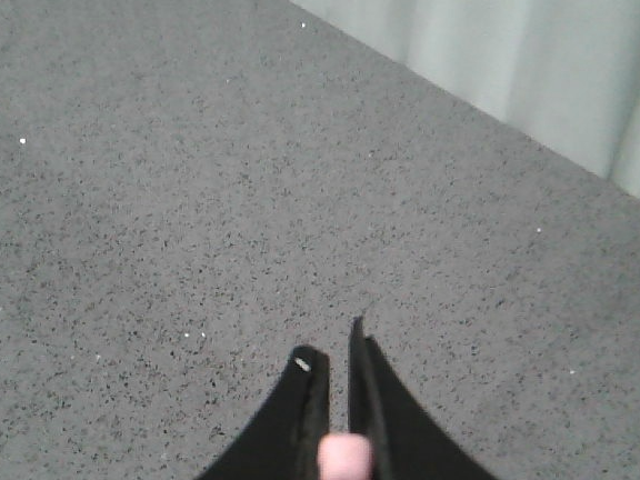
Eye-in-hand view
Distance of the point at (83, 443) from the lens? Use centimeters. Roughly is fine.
34
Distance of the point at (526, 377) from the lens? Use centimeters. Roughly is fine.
37
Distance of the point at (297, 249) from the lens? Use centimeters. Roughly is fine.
44
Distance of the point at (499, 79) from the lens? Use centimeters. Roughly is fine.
54
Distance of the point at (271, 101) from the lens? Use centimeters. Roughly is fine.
57
